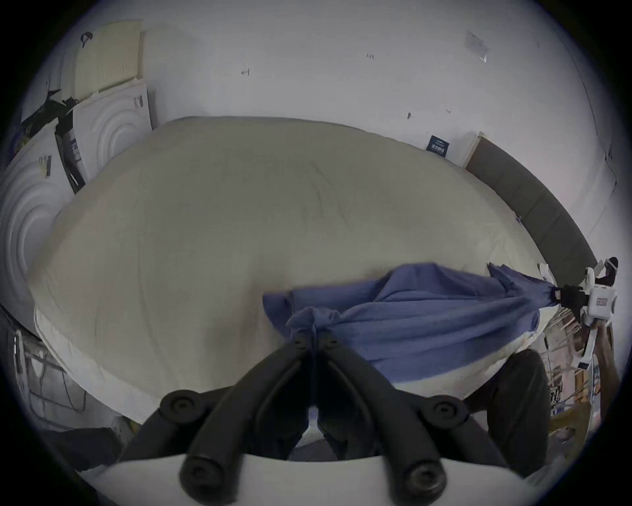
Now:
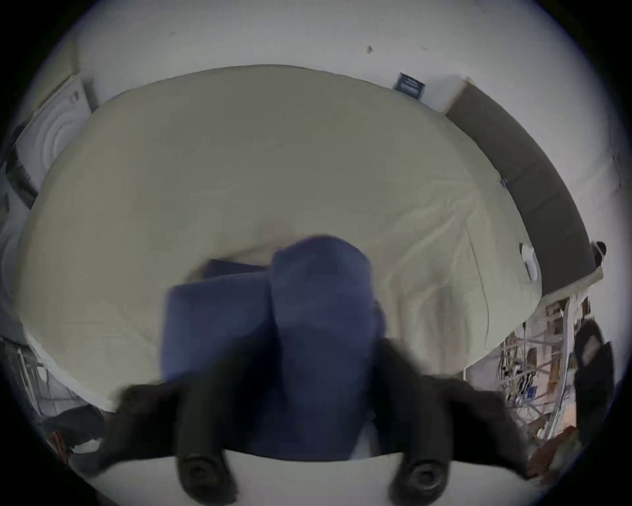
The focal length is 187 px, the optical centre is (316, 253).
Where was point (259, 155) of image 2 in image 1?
[400, 202]
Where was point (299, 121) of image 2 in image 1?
[403, 181]
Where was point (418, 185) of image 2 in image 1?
[477, 227]
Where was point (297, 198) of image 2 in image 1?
[435, 232]
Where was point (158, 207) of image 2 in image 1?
[351, 222]
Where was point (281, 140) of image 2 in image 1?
[404, 194]
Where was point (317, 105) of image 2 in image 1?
[402, 168]
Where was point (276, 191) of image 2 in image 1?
[423, 227]
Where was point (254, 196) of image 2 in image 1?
[414, 228]
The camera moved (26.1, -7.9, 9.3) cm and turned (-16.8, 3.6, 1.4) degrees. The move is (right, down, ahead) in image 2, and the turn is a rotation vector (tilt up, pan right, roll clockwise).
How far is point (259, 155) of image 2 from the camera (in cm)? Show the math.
Match in image 1: (400, 202)
Lens distortion: too large to triangulate
Depth by eye ≈ 26.6 cm
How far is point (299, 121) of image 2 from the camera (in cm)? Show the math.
Match in image 1: (403, 181)
Lens distortion: too large to triangulate
Depth by eye ≈ 33.0 cm
